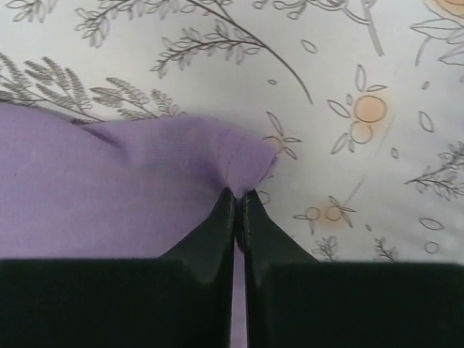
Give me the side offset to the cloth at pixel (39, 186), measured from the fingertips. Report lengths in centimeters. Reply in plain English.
The TCP must translate sideways to align with the cloth at pixel (39, 186), by 8.2 centimeters to the left.
